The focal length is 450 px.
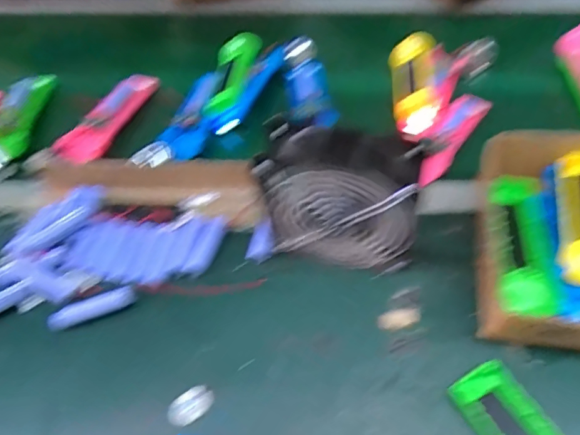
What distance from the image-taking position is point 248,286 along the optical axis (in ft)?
1.55

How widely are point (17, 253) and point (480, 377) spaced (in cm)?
49.9

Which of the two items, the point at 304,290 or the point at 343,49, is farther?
the point at 343,49

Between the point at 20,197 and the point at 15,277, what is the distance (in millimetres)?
132

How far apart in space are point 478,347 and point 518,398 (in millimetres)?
57

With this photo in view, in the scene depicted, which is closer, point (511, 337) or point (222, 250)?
point (511, 337)

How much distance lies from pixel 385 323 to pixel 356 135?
0.19 meters

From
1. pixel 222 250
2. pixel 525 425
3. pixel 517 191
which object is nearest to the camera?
pixel 525 425

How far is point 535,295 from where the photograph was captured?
1.209 feet

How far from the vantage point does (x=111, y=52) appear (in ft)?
2.85

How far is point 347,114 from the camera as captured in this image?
1.06m

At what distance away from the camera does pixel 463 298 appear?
425 millimetres

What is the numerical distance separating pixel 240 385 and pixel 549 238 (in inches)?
12.93

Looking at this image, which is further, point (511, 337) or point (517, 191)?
point (517, 191)

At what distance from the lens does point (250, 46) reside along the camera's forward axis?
2.149 feet

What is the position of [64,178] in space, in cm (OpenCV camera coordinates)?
(-25.7, -4.4, 56.9)

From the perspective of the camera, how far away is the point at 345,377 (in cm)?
40.7

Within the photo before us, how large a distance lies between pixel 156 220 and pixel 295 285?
178mm

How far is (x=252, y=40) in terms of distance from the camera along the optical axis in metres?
0.65

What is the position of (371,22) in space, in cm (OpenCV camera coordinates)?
(17.6, -40.7, 92.8)

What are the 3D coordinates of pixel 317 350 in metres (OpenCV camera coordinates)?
(0.028, 0.128, 0.425)

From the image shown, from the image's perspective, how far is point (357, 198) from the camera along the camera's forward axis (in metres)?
0.39

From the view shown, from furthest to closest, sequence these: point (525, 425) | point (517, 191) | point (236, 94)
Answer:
point (236, 94) → point (517, 191) → point (525, 425)
